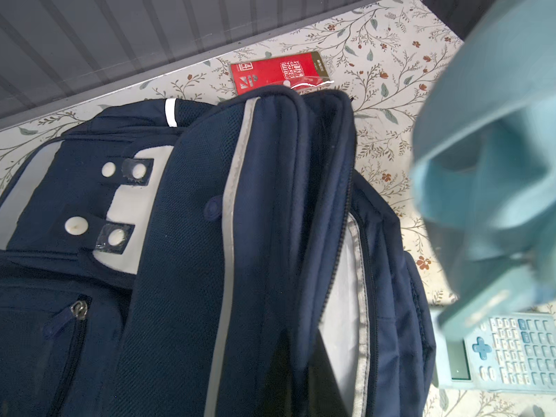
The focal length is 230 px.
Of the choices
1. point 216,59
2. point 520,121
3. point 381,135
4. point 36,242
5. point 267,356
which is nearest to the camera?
point 520,121

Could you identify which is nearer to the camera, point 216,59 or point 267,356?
point 267,356

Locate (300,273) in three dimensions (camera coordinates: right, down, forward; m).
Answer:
(0.008, 0.022, 0.084)

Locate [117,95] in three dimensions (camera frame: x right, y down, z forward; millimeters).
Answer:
(-256, -170, 399)

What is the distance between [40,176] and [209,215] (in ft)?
0.74

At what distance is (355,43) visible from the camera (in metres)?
0.45

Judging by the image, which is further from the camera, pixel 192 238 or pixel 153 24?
pixel 153 24

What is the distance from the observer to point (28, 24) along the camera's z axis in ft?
1.10

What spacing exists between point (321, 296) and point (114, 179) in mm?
243

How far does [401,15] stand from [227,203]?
0.59m

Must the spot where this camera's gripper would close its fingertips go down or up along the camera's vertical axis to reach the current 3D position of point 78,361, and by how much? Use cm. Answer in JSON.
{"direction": "down", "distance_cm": 6.1}

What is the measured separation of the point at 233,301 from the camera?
12.1 centimetres

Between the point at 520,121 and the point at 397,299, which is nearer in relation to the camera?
the point at 520,121

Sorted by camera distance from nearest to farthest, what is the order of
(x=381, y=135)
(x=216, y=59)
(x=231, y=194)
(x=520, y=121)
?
(x=520, y=121) < (x=231, y=194) < (x=381, y=135) < (x=216, y=59)

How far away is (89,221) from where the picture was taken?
0.738ft

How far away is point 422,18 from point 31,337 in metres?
0.75

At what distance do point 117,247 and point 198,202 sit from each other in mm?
113

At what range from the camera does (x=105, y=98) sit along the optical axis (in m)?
0.40

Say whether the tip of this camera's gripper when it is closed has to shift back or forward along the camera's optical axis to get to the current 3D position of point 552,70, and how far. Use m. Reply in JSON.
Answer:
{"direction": "back", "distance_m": 0.051}

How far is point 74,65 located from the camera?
1.288 ft

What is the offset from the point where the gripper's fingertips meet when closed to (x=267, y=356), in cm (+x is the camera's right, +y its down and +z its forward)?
(-1.2, 0.8, 0.7)

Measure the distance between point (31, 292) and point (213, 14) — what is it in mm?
444

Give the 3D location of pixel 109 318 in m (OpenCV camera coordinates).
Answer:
(-0.134, 0.083, 0.201)

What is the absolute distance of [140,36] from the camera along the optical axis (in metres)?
0.40

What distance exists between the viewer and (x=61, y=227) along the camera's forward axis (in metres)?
0.23

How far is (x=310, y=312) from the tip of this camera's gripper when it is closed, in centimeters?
2.7

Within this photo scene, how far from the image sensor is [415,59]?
43.3 centimetres
